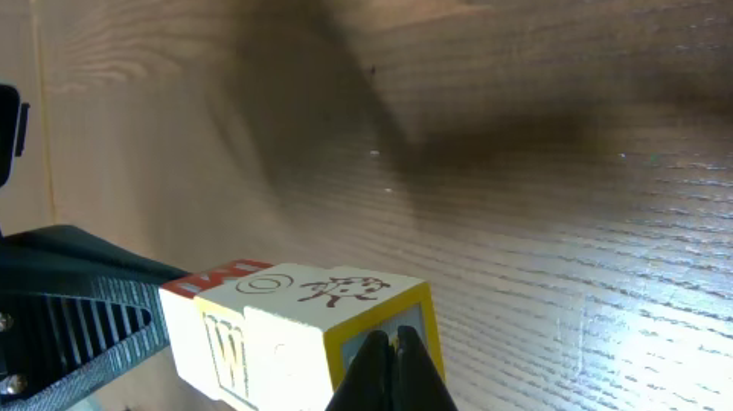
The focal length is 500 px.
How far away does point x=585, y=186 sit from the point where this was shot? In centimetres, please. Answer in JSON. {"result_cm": 14.5}
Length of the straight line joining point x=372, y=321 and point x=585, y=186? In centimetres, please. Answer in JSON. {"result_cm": 8.1}
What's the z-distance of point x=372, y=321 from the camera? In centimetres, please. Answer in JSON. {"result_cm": 10.5}
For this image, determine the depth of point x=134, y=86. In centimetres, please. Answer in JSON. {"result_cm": 45.3}
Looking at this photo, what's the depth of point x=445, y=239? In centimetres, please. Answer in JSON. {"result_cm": 19.0}
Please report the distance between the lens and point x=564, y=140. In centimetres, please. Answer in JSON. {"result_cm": 14.9}
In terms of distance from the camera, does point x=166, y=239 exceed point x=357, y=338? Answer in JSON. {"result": true}
